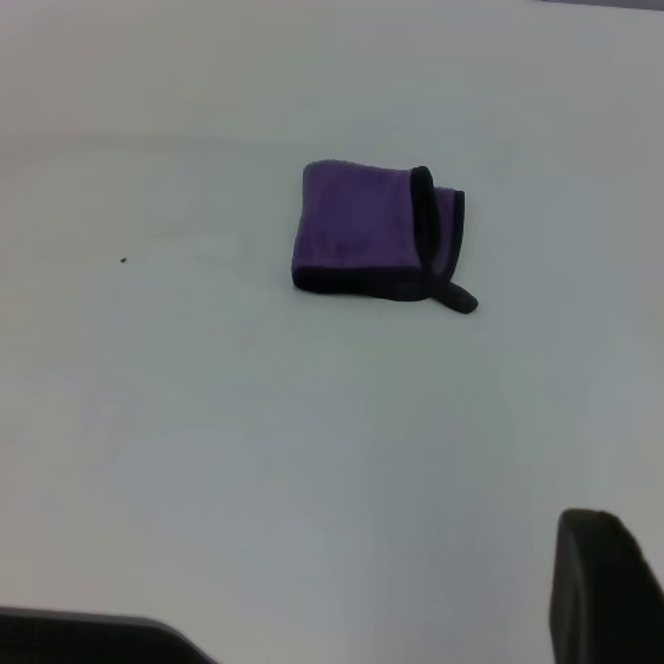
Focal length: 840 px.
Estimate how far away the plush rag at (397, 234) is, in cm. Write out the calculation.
Physical span ≈ 11.5 cm
Edges: (300, 222), (460, 242)
Span in pixels = √((460 - 300)² + (242 - 222)²) = 161 px
Distance from the camera = focal length · physical span / span in pixels = 840 · 11.5 / 161 = 60.0 cm
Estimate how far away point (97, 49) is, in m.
0.714
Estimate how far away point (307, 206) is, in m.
0.607
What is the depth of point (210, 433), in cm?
52.1
